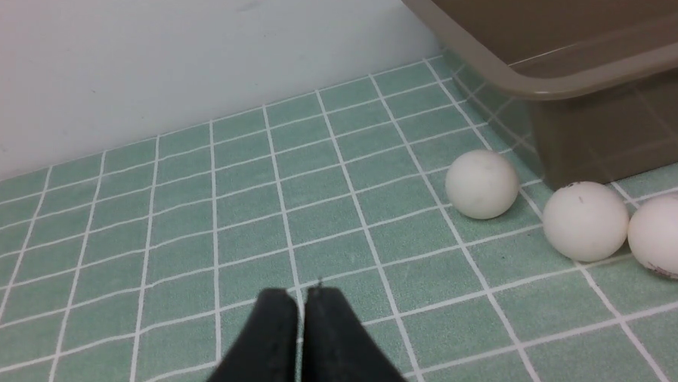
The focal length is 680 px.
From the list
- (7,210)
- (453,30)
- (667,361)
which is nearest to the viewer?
(667,361)

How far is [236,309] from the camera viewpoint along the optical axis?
38.6cm

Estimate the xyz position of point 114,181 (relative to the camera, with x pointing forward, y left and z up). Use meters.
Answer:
(0.535, 0.180, 0.007)

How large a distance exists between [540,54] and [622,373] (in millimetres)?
309

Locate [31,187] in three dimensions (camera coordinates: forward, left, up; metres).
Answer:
(0.557, 0.258, 0.003)

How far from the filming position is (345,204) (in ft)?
1.463

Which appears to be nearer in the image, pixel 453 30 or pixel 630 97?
pixel 630 97

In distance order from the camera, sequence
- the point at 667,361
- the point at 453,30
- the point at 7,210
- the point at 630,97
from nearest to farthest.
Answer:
the point at 667,361, the point at 630,97, the point at 453,30, the point at 7,210

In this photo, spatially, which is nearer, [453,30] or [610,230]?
[610,230]

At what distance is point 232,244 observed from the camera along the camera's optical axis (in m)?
0.435

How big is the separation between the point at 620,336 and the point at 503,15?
28.9 cm

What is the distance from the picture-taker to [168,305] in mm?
400

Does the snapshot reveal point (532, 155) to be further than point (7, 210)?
No

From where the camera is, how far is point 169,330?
0.381 m

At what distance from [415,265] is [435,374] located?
7.7 cm

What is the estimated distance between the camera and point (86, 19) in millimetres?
527

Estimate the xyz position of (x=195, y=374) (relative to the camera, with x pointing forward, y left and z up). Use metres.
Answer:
(0.351, 0.074, -0.095)

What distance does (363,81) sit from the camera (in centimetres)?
58.7

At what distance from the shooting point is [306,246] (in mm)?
417

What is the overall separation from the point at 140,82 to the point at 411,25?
0.236 metres

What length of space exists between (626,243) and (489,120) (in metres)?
0.137

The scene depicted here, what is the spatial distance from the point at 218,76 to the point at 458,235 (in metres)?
0.276

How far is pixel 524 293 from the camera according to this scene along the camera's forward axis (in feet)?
1.159
